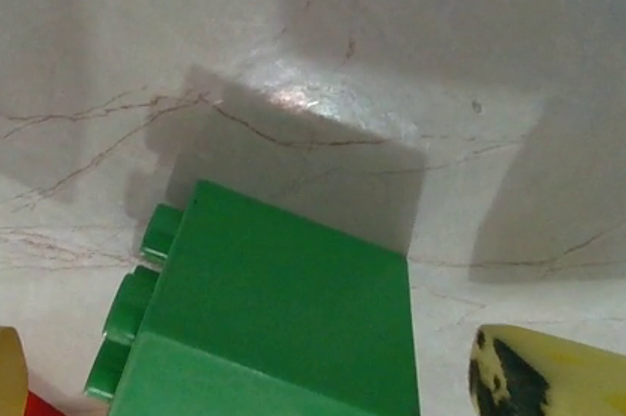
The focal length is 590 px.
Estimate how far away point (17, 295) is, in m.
0.124
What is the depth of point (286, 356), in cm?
7.7
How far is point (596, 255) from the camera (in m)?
0.093
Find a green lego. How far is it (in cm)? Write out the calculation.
Position in the image: (255, 371)
Opposite edges: (115, 297), (419, 413)
Size in pixels = sqrt((419 - 115)^2 + (413 - 297)^2) = 325 px
Real size ≈ 4.4 cm
Depth = focal length * real size / size in pixels = 590 * 4.4 / 325 = 8.0 cm
